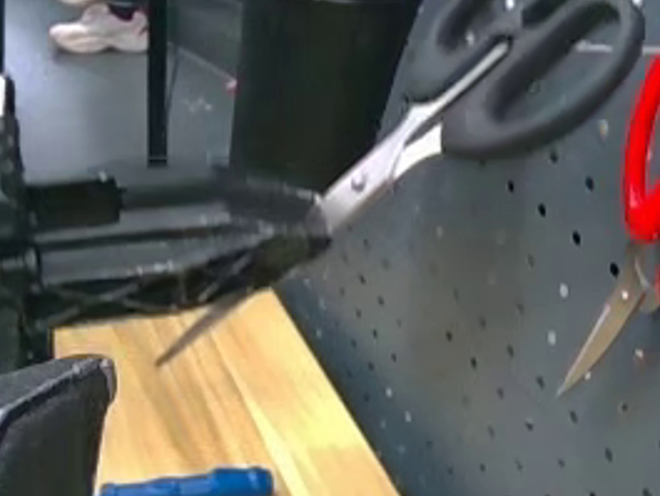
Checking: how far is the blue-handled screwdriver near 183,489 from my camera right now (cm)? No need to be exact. around 48 centimeters
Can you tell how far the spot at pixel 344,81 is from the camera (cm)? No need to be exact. around 40 centimeters
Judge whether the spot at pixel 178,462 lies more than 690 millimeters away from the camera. no
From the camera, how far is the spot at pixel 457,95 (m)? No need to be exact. around 0.24 meters
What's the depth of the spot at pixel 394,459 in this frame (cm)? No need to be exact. around 57 centimeters
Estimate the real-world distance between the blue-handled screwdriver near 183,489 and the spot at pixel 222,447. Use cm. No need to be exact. around 6 centimeters
